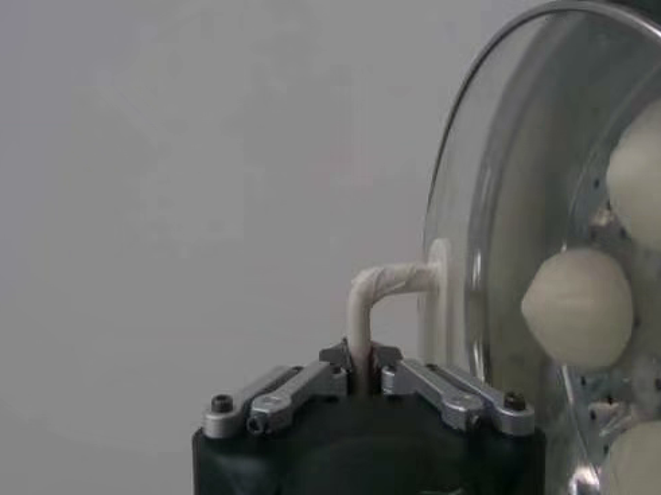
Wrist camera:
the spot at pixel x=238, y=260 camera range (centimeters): 47.5
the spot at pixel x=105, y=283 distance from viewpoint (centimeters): 46.6
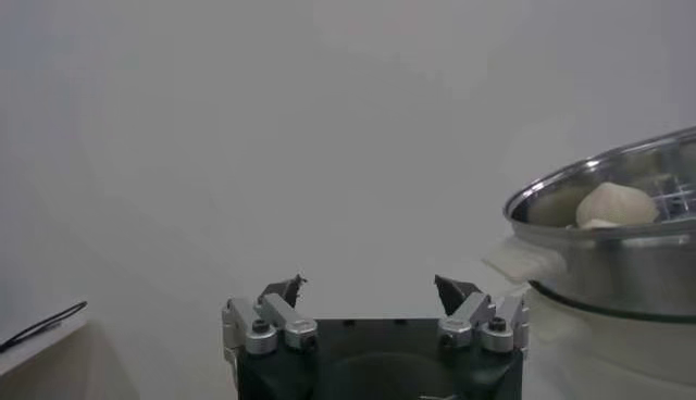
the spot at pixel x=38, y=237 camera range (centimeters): 57.9
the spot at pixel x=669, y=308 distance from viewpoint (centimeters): 25.1
